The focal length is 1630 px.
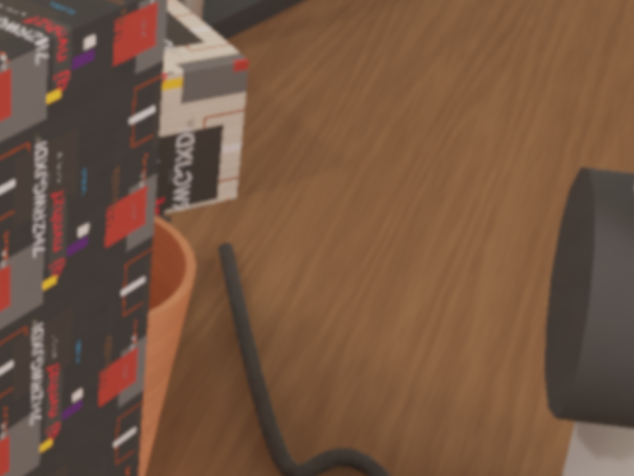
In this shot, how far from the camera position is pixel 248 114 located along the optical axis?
826 millimetres

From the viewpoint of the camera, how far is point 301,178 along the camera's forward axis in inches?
30.58

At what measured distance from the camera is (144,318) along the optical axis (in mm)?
437

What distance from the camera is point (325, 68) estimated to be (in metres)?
0.882

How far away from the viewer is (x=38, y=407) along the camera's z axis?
40.9cm

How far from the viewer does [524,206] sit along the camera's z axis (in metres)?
0.776

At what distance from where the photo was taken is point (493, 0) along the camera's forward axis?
0.983m

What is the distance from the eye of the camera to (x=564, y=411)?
45.5 cm
